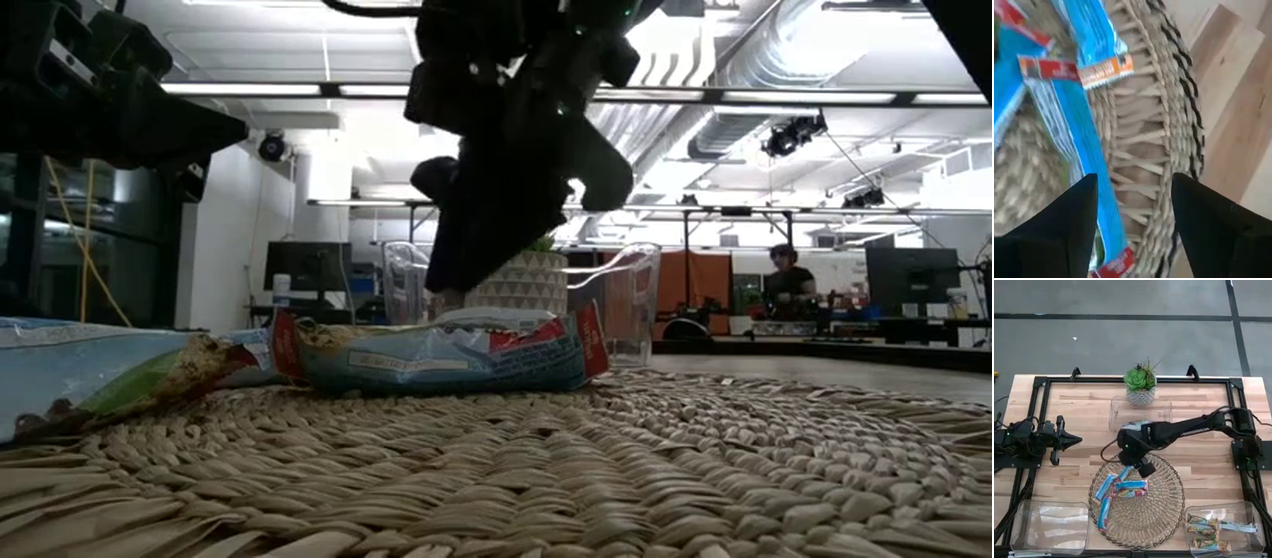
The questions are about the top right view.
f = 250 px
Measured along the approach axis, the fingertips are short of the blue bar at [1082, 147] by four centimetres.
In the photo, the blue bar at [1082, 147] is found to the left of the gripper.
